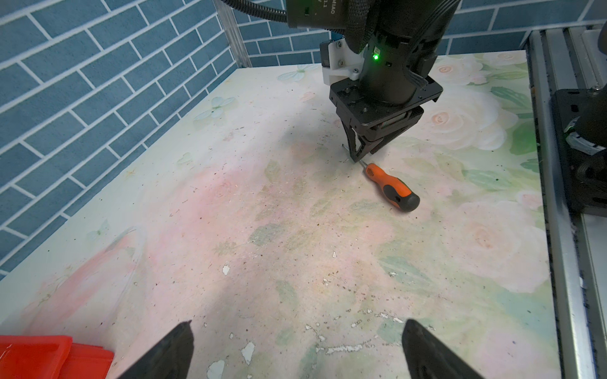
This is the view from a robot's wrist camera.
Give the two-axis move, ignoring depth, that centers the gripper on the shallow red plastic bin at (47, 357). Answer in metres. Use signs: + is right and down. -> -0.240, 0.128
Please report the distance between the lens and the shallow red plastic bin at (47, 357). Answer in metres. -> 0.204
Quick sanity check: is the small orange-handled screwdriver closer than 0.08 m to the end effector tips? Write 1 for yes and 0 for no. -> 0
